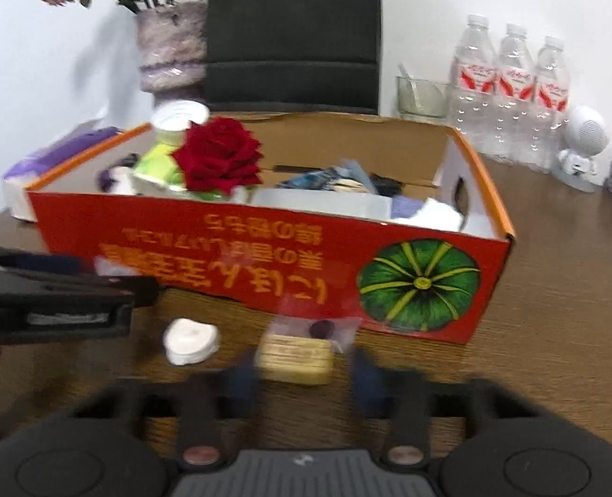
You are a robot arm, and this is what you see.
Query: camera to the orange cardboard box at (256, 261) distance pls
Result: 0.179 meters
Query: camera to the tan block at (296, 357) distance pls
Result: 0.160 meters
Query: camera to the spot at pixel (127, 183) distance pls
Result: 0.239 meters
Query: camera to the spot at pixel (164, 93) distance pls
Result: 0.505 meters
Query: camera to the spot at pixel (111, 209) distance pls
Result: 0.184 meters
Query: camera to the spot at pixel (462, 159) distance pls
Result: 0.262 meters
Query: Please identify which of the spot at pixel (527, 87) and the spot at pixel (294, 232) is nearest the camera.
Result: the spot at pixel (294, 232)
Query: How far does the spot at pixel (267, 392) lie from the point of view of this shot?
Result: 0.157 meters
